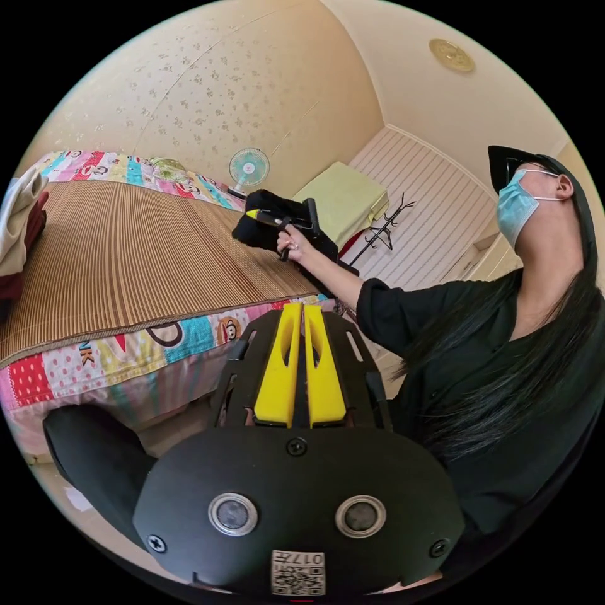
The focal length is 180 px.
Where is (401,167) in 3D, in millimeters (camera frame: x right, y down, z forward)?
(1398, -2090, 1886)

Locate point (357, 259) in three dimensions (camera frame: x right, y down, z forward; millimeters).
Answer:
(673, -662, 2244)

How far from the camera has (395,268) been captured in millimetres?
2250

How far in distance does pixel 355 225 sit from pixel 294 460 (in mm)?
2423

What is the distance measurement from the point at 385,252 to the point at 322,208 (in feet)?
3.42

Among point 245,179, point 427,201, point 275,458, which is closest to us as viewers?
point 275,458

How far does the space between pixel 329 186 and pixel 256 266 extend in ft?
6.89

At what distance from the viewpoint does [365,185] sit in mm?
1904

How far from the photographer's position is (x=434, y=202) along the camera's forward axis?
71.03 inches

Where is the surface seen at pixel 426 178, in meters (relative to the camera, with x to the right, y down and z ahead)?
(1.723, -1.881, 1.769)

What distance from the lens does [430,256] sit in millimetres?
1993

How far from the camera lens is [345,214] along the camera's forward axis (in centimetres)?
201.7

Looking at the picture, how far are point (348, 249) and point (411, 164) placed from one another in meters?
1.70

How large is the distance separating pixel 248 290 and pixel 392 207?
8.226 ft

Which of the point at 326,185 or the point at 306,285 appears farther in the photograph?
the point at 326,185

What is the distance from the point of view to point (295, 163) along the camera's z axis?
1721 mm

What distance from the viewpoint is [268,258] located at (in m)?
0.76

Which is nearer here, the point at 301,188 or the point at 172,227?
the point at 172,227

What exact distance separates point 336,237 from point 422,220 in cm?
126.3

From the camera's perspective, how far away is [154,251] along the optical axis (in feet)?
1.12

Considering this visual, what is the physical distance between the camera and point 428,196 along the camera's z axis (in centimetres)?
182.3

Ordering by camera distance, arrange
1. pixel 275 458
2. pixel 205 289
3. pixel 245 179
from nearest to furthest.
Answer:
pixel 275 458 < pixel 205 289 < pixel 245 179

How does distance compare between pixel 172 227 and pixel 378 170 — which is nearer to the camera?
pixel 172 227
